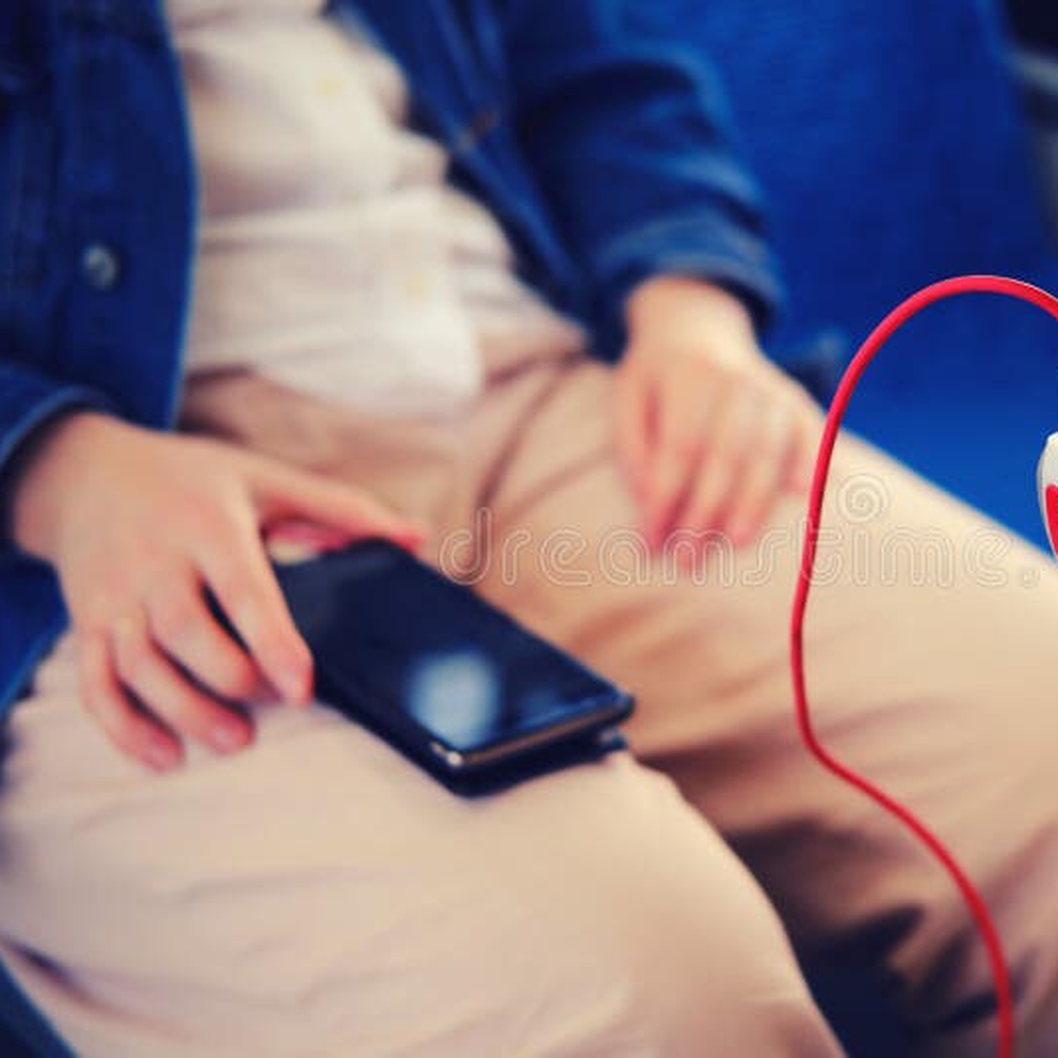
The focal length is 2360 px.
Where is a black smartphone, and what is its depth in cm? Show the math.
Position in the image: (446, 668)
Edges: (276, 569), (605, 751)
Size in the image = √((605 - 276)² + (751 - 569)²) = 376 px
Real size ≈ 13.6 cm
Depth = focal length × real size / size in the image = 2360 × 13.6 / 376 = 85.4 cm
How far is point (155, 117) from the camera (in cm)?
92.7
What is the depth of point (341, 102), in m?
0.98
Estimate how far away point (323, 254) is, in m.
0.97
